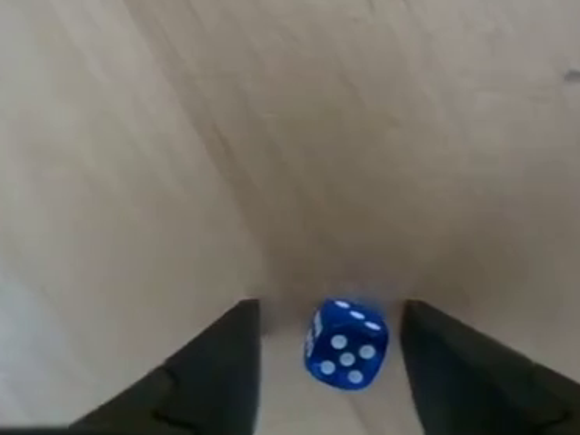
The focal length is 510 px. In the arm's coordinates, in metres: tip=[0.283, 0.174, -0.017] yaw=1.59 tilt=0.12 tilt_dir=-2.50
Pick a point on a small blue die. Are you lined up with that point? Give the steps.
Small blue die: pixel (343, 345)
Going straight down, the gripper lands at: (340, 323)
Offset right in the image ≈ 0.001 m
Offset up in the image ≈ 0.000 m
Image right, in the arm's axes = (cos(yaw), sin(yaw)) = (cos(1.59), sin(1.59)) = (-0.019, 1.000)
Image up, in the arm's axes = (-sin(yaw), cos(yaw)) = (-1.000, -0.019)
Move = offset right × image right + offset up × image up = 0.001 × (-0.019, 1.000) + 0.000 × (-1.000, -0.019) = (0.000, 0.001) m
Goal = tip + move = (0.283, 0.174) + (0.000, 0.001) = (0.283, 0.175) m
Distance to move = √(0.000² + 0.001²) = 0.001 m
Lined up (within 0.02 m)? 0.001 < 0.02, so yes
